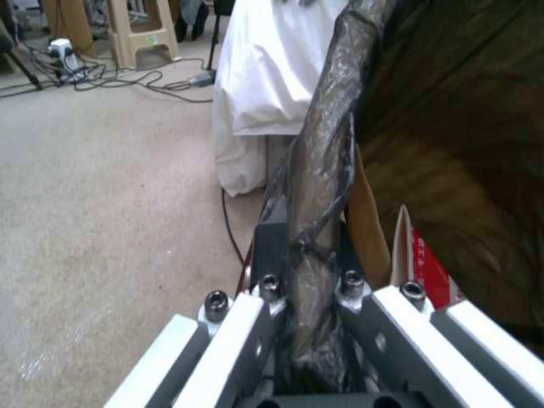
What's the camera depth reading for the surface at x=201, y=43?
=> around 190.8 centimeters
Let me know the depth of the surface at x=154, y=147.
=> around 96.8 centimeters
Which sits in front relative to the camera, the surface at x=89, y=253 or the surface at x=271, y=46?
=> the surface at x=271, y=46
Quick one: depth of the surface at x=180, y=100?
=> around 125.5 centimeters
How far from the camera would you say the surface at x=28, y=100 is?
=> around 124.0 centimeters
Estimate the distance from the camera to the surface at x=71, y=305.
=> around 54.2 centimeters
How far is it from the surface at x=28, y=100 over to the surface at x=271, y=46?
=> around 131.6 centimeters
